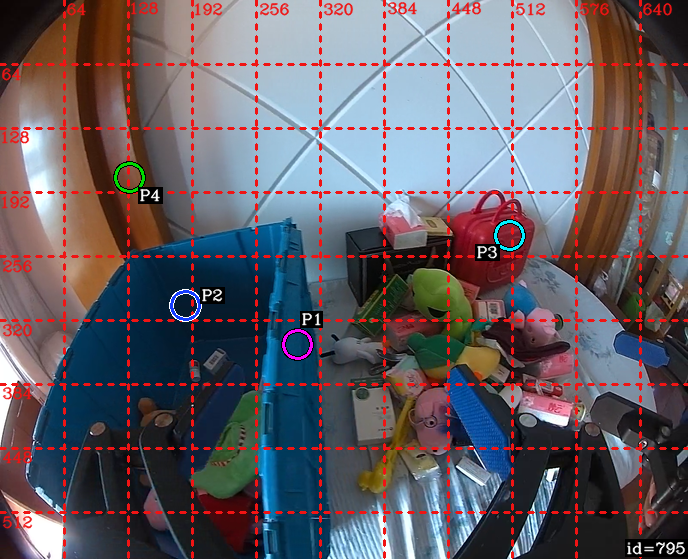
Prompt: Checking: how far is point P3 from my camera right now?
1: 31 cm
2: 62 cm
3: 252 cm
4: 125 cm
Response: 2: 62 cm

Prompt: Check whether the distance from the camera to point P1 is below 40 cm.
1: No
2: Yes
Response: 2: Yes

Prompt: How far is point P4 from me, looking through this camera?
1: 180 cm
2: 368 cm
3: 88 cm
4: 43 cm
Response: 4: 43 cm

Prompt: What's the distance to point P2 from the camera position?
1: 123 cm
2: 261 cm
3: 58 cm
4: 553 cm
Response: 3: 58 cm

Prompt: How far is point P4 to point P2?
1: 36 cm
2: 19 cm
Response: 1: 36 cm

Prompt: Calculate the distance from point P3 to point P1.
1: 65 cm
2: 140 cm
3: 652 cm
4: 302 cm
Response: 1: 65 cm

